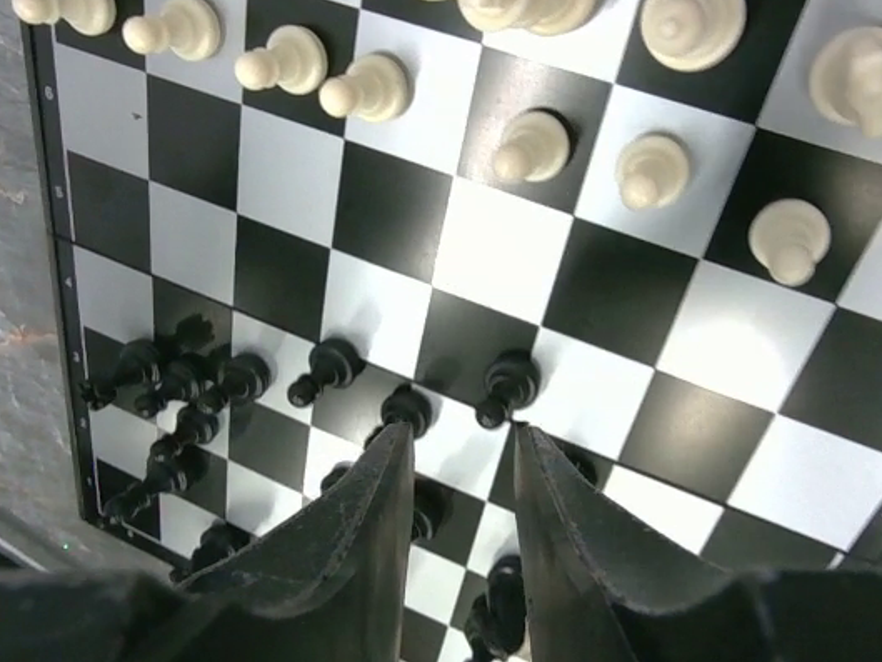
[request] Would the board @ x=782, y=417 sit on the left once the photo is rotated through 180 degrees?
[reply] yes
[request] If the cream-white pawn @ x=369, y=92 and the white pawn @ x=79, y=4 were both pushed leftward across the camera's view, which of the cream-white pawn @ x=369, y=92 or the white pawn @ x=79, y=4 would be in the lead?
[reply] the white pawn
